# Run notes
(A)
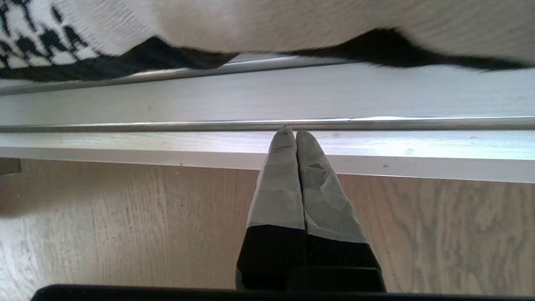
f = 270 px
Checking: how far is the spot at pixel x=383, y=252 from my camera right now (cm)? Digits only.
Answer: 22.3
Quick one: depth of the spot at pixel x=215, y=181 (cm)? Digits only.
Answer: 27.5
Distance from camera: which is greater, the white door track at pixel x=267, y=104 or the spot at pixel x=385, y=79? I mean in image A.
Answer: white door track at pixel x=267, y=104
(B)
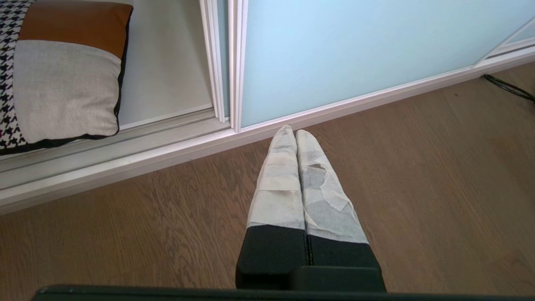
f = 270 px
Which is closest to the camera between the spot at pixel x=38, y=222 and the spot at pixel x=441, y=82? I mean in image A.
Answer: spot at pixel x=441, y=82
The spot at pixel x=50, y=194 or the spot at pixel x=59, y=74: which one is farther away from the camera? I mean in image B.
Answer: spot at pixel x=50, y=194
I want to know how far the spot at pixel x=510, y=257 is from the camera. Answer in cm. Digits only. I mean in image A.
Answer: 19.2
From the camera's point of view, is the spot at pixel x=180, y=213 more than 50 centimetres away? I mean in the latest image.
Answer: yes
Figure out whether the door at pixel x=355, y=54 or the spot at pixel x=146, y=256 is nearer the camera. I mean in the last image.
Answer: door at pixel x=355, y=54
